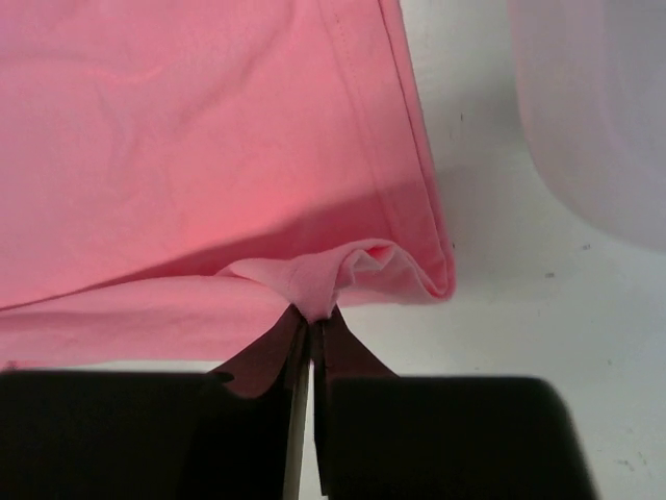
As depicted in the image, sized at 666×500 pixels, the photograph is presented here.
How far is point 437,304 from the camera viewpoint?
234mm

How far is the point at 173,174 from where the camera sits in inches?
8.63

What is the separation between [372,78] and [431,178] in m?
0.05

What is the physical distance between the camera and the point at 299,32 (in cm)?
16.7

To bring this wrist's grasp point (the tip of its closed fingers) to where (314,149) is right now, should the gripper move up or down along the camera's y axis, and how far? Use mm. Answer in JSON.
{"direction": "up", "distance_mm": 67}

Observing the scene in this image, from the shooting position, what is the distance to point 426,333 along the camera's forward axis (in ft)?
0.81

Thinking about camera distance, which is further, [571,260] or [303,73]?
[571,260]

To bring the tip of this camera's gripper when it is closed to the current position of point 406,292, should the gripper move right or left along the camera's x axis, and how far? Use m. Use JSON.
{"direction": "right", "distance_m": 0.047}

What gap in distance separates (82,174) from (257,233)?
0.11 meters

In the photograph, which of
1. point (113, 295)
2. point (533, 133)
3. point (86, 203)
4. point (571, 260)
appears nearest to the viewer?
point (533, 133)

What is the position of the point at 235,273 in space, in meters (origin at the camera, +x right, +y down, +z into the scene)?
(-0.058, 0.010, 0.243)

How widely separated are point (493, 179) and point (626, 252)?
7.5 centimetres

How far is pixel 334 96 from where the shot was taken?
0.18m

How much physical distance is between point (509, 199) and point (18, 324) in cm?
37.6

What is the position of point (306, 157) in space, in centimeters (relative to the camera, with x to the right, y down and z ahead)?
(-1.3, -4.8, 19.8)

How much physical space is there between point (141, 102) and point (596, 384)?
30.1 cm

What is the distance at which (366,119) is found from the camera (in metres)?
0.18

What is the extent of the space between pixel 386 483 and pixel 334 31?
0.17 metres

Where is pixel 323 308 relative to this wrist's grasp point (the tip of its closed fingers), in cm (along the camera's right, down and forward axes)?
(0.3, -0.1, -2.6)

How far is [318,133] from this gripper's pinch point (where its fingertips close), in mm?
84

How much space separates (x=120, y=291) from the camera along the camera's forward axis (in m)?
0.28

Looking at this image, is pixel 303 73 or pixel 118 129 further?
pixel 118 129

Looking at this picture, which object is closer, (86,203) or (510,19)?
(510,19)

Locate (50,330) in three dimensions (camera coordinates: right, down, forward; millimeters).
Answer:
(-229, 60, 326)

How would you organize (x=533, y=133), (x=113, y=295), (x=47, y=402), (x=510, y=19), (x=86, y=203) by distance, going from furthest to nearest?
(x=113, y=295) > (x=86, y=203) > (x=533, y=133) > (x=510, y=19) > (x=47, y=402)

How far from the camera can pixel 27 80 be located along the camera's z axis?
206 mm

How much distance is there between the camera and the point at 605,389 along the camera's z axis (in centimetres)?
24.5
